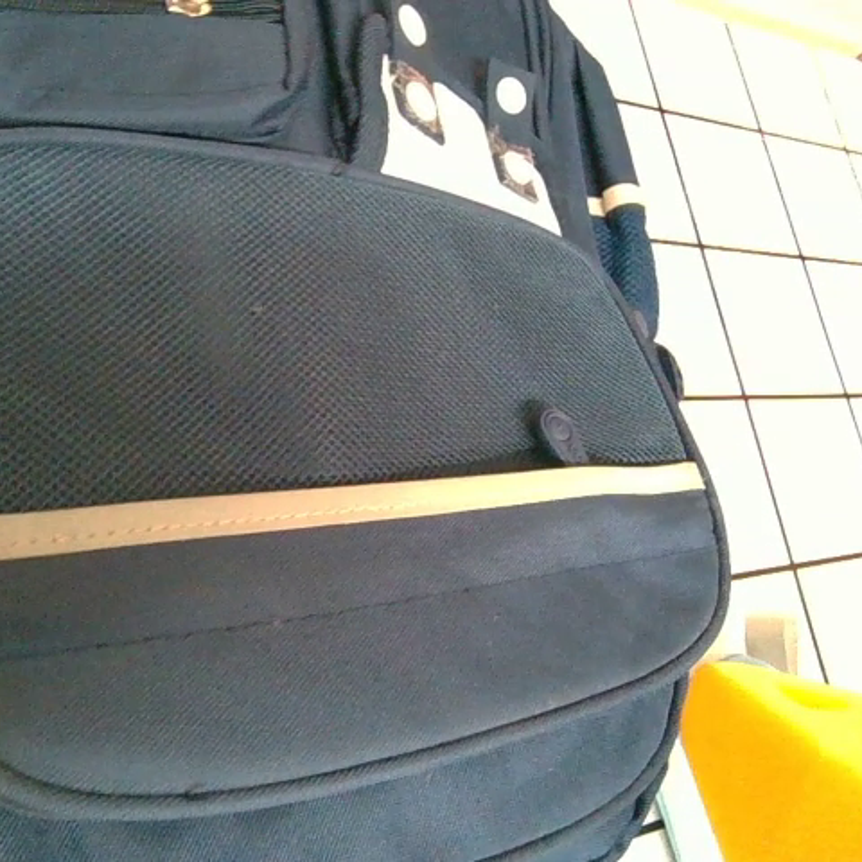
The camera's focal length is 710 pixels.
* **wrist frame vert delta from the tool axis to the white patches at pixel [457, 151] (m):** up 0.050
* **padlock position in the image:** can't see any padlock
